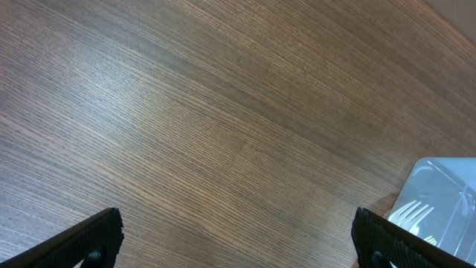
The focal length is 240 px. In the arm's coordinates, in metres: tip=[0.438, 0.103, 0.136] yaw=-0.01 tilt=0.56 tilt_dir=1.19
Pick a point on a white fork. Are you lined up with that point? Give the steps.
White fork: at (405, 219)
Going straight down, the gripper lands at: (203, 178)
Offset right in the picture ≈ 0.245 m
Offset up in the picture ≈ -0.056 m
Picture right, in the arm's axes = (cos(yaw), sin(yaw)) = (cos(-0.01), sin(-0.01)) = (1.000, -0.010)
Picture up, in the arm's axes = (-sin(yaw), cos(yaw)) = (0.010, 1.000)
Move = offset right × picture right + offset up × picture up = 0.245 × (1.000, -0.010) + (-0.056) × (0.010, 1.000) = (0.244, -0.058) m
Goal = tip + move = (0.438, 0.103) + (0.244, -0.058) = (0.682, 0.045) m
Distance to move = √(0.244² + (-0.058)²) = 0.251 m
Lined up (within 0.02 m)? 0.251 ≥ 0.02, so no
